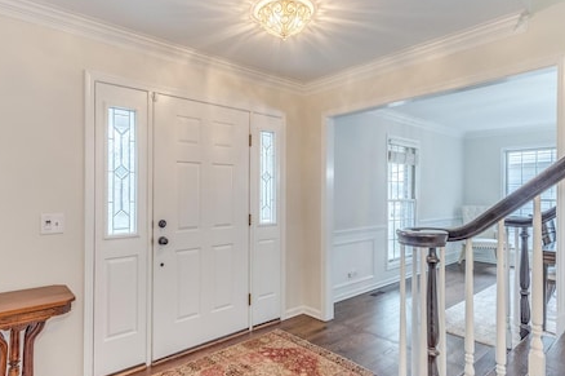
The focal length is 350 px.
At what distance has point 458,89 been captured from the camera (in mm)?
2698

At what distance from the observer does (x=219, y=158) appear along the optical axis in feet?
10.1

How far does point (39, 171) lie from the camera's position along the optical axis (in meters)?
2.16

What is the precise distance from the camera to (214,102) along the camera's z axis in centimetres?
304

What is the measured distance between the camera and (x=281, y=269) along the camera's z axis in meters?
3.57

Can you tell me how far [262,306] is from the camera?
3394 millimetres

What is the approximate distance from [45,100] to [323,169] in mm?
2407

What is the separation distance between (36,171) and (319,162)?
95.7 inches

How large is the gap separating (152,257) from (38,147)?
1.07 m

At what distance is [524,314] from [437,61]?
77.3 inches

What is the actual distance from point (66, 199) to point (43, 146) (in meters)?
0.36

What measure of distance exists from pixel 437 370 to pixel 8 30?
9.61ft

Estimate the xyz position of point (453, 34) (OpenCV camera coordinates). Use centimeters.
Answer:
(121, -109, 259)

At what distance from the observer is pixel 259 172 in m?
3.38

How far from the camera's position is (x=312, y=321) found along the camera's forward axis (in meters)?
3.58

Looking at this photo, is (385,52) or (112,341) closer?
(112,341)

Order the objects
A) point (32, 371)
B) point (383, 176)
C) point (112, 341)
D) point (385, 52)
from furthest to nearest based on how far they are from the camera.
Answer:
point (383, 176) > point (385, 52) > point (112, 341) > point (32, 371)

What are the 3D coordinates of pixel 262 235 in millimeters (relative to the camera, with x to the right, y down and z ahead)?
(-198, 461, 3394)

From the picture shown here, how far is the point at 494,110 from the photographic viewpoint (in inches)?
202

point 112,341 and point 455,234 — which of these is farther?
point 112,341

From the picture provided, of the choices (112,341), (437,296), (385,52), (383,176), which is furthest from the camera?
(383,176)

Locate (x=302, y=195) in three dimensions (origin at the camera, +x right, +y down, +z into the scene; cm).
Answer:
(21, 9, 380)

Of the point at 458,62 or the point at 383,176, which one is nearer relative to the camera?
the point at 458,62
